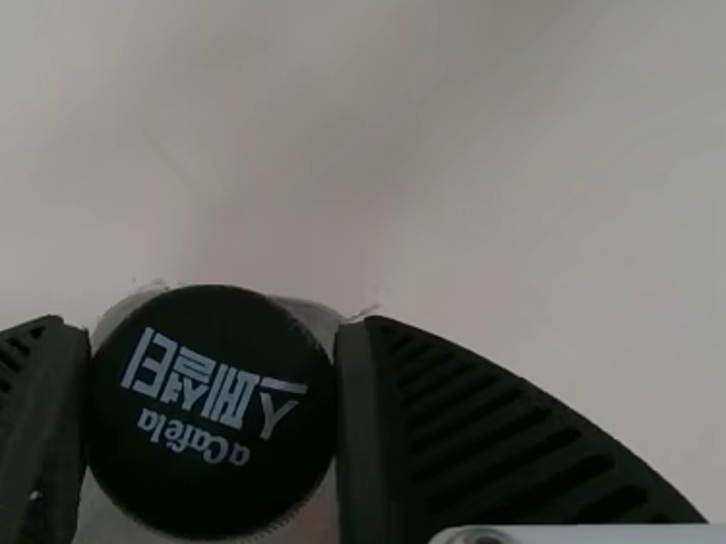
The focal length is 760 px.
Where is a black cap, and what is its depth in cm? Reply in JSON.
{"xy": [213, 390], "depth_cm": 11.3}
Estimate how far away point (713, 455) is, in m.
0.275
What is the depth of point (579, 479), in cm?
8.6
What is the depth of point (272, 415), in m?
0.113
